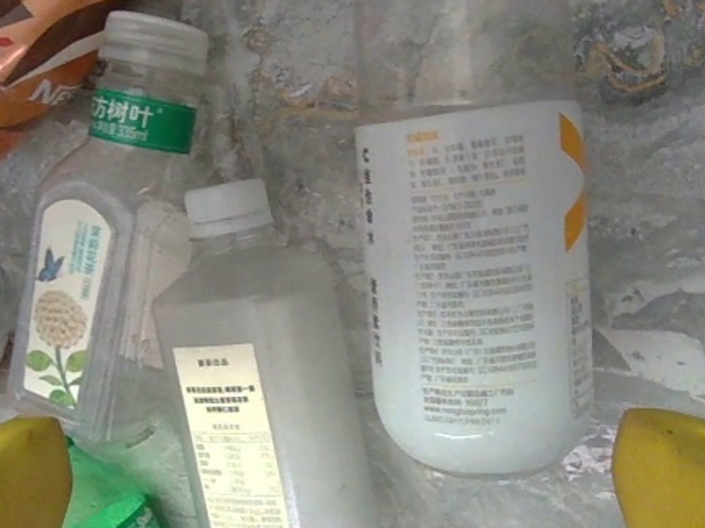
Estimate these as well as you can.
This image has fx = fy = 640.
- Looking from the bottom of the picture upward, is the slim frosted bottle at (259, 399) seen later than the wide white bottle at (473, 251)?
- no
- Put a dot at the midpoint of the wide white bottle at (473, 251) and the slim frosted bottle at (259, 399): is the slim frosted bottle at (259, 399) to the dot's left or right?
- left
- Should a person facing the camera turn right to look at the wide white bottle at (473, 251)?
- no
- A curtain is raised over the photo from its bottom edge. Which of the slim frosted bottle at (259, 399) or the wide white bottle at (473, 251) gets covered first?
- the slim frosted bottle
